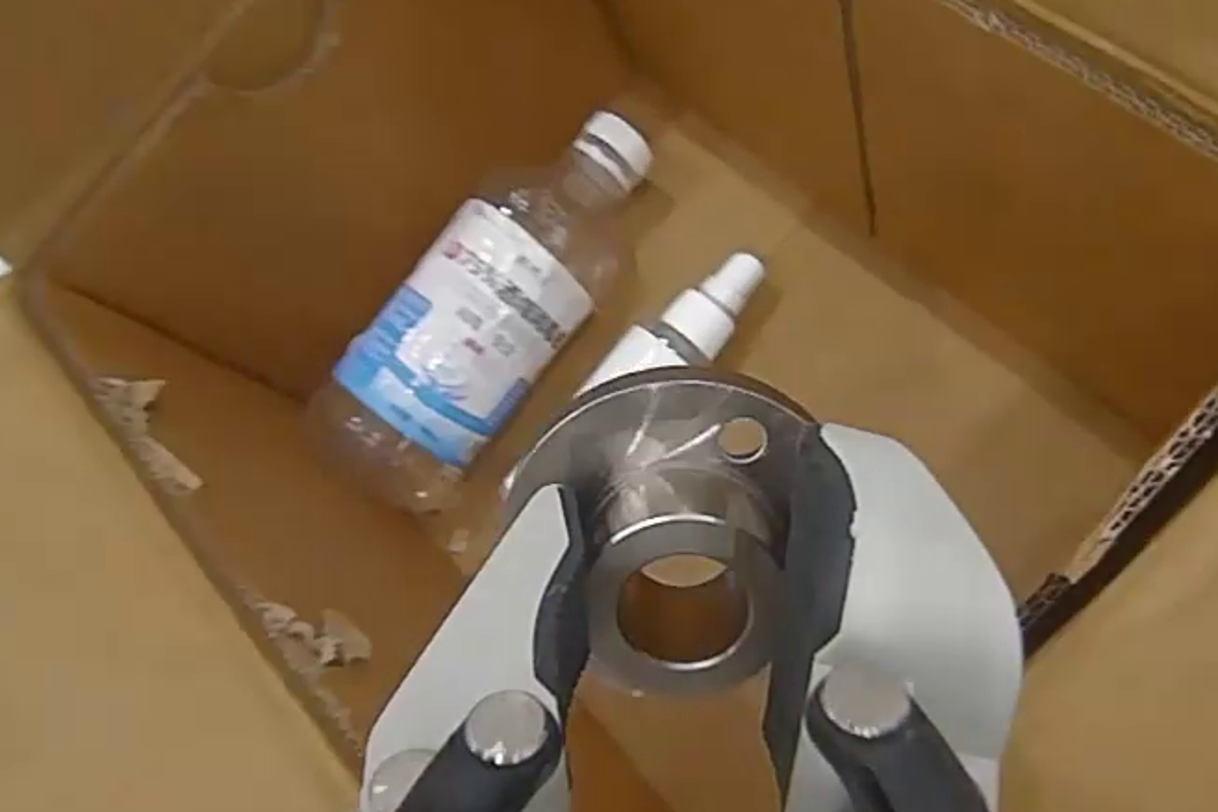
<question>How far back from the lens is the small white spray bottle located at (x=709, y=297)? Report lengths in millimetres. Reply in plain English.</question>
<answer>The small white spray bottle located at (x=709, y=297) is at a depth of 352 mm.</answer>
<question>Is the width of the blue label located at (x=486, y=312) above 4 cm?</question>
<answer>yep</answer>
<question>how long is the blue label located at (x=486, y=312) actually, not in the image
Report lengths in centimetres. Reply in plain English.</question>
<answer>The estimated length of the blue label located at (x=486, y=312) is 9.0 cm.</answer>
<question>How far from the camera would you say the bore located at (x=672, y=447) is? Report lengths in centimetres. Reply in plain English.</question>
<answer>Relative to the camera, the bore located at (x=672, y=447) sits at a depth of 12.6 cm.</answer>
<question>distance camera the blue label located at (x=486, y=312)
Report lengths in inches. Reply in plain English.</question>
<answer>In this image, the depth of the blue label located at (x=486, y=312) is roughly 13.4 in.</answer>
